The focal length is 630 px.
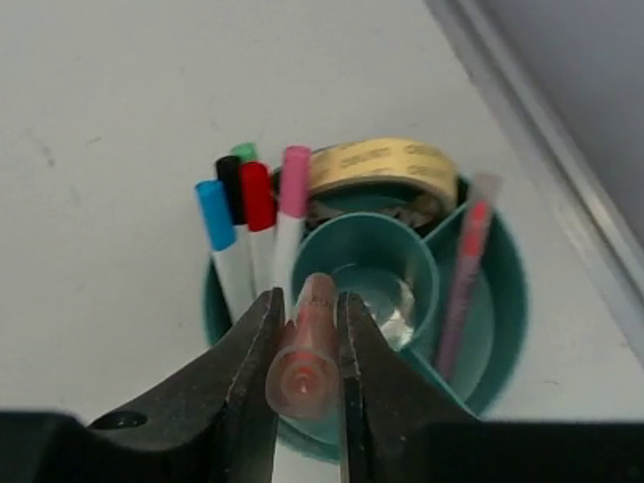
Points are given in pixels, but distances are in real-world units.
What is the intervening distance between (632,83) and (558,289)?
126mm

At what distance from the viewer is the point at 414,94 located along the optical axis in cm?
41.1

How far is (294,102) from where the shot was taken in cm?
41.5

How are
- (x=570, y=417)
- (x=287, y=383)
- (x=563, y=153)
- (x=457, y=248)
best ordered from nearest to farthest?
(x=287, y=383) → (x=457, y=248) → (x=570, y=417) → (x=563, y=153)

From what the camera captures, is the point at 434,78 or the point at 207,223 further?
the point at 434,78

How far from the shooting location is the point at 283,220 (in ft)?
0.912

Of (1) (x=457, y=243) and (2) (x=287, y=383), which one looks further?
(1) (x=457, y=243)

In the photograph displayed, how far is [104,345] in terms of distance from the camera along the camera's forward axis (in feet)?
1.249

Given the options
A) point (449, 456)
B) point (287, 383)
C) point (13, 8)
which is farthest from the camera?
point (13, 8)

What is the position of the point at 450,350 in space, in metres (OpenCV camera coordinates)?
(0.061, 0.051, 0.293)

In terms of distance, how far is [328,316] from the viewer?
137 millimetres

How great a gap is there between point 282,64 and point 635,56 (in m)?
0.218

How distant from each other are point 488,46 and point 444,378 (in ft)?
0.837

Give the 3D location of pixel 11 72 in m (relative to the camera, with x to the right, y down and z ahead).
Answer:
(-0.216, -0.118, 0.436)

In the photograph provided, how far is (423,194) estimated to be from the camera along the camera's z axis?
0.916 feet

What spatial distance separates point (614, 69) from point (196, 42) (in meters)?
0.271

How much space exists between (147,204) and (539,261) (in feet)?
0.816

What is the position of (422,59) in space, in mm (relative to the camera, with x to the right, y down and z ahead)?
(68, -123, 417)

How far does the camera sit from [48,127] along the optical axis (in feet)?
1.387

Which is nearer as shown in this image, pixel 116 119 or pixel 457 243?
pixel 457 243

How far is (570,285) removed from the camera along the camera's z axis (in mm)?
370

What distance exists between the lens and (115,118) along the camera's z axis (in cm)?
42.1

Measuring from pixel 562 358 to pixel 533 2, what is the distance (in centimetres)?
23.0
